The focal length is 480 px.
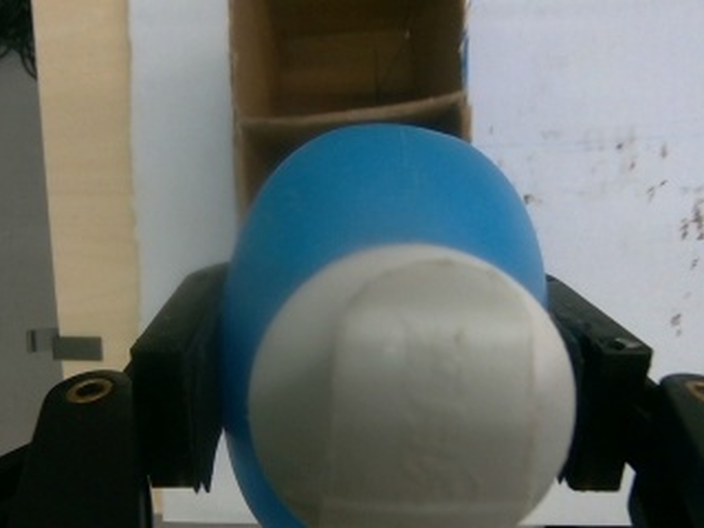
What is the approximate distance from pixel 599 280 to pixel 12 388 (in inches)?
48.57

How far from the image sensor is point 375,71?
35.8 cm

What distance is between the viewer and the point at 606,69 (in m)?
0.361

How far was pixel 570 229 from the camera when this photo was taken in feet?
1.213

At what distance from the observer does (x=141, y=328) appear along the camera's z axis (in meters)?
0.385

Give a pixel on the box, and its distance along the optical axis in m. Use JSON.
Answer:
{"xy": [348, 67], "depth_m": 0.358}

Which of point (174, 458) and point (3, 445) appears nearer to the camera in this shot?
point (174, 458)

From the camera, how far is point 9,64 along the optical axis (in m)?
1.003

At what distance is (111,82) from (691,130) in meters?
0.449

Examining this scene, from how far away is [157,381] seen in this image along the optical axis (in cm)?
7.0

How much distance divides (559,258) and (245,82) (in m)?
0.268

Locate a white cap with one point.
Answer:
(392, 364)

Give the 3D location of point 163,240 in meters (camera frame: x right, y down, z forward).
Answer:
(-0.154, -0.019, 0.379)

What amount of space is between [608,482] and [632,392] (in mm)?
16

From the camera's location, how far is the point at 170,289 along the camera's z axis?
1.250 feet

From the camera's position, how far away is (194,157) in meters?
0.374

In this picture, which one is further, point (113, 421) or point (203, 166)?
point (203, 166)

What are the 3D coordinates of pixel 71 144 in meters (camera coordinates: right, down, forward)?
(-0.235, -0.101, 0.383)

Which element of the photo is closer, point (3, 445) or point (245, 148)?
point (245, 148)
